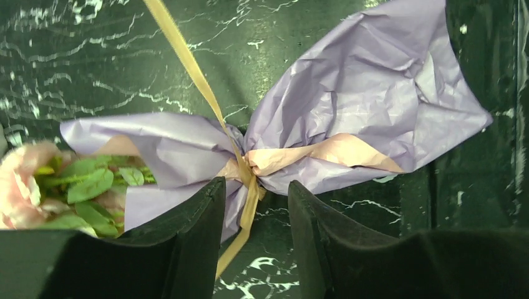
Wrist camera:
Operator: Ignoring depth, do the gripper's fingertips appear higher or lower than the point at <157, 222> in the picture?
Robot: higher
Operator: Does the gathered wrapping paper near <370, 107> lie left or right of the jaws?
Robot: right
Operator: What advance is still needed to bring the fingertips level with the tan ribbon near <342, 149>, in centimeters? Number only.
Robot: 5.8
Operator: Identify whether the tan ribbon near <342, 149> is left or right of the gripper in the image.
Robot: right
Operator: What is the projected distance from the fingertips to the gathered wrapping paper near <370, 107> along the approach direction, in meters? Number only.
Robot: 0.096
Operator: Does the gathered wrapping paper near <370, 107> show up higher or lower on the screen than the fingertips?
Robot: higher
